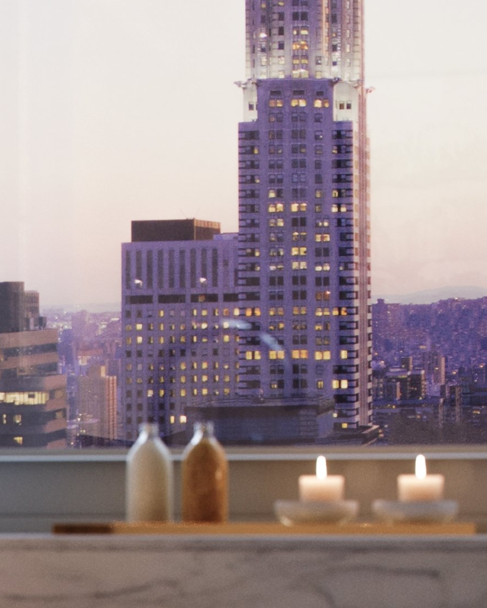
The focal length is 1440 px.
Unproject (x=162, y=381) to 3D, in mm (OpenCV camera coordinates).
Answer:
(-148, 142, 2635)

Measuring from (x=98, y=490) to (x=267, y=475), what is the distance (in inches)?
12.0

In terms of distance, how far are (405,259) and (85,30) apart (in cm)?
73

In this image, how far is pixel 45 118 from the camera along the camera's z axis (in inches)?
104

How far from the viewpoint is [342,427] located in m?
2.60

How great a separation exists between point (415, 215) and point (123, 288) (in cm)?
55

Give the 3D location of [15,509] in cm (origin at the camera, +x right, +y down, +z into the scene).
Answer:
(-41, 37, 259)

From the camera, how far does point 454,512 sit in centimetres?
239

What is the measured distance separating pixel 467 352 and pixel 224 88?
2.15 feet

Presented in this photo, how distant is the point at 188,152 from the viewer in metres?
2.66

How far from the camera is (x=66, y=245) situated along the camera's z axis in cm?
265

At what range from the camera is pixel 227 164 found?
8.71 ft

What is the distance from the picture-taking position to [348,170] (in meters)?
2.62

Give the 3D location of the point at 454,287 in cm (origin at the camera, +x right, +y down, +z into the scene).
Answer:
(37, -3, 258)

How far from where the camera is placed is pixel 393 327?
259 centimetres

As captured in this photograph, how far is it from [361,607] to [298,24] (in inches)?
41.5

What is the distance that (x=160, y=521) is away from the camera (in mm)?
2422

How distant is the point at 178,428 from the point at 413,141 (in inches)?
26.4
